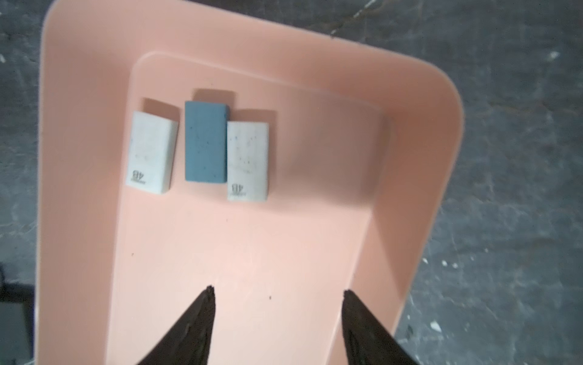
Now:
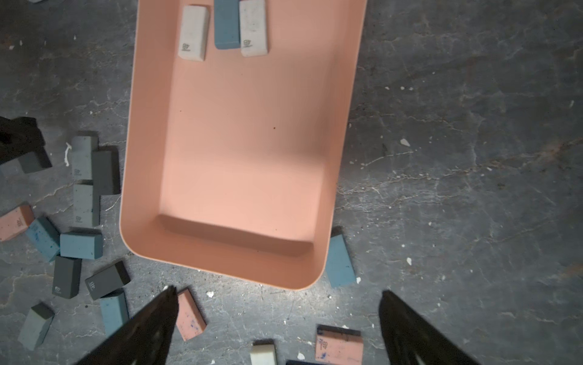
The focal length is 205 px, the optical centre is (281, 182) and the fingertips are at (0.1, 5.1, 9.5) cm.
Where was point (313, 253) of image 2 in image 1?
out of view
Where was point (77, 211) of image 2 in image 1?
out of view
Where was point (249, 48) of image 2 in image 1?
[240, 196]
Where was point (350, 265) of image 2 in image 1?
out of view
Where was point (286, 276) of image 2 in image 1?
out of view
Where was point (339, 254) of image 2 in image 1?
out of view
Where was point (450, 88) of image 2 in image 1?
[503, 271]
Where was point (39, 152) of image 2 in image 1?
out of view
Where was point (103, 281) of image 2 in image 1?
out of view
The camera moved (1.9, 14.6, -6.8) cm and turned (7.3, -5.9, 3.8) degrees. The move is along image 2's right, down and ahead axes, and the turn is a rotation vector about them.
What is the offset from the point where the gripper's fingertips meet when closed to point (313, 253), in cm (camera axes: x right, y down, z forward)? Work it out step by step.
Same point in image 1: out of view, so can't triangulate
Estimated depth ≈ 20.3 cm
Right of the camera ≈ 3.2 cm
Down from the camera ≈ 6.5 cm
From the fingertips = (right, down, depth) − fingertips = (3.2, 6.5, 20.3) − (0.1, 5.1, 9.5) = (3.1, 1.4, 10.8) cm
Would closing now pinch that exact spot? no
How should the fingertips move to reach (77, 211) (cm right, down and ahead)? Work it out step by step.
Same point in image 1: out of view, so can't triangulate
Estimated depth ≈ 22.8 cm
Right of the camera ≈ -22.8 cm
Down from the camera ≈ 2.9 cm
From the fingertips = (right, down, depth) − fingertips = (-22.8, 2.9, 22.8) − (0.1, 5.1, 9.5) = (-22.9, -2.2, 13.3) cm
Would closing now pinch that exact spot? no
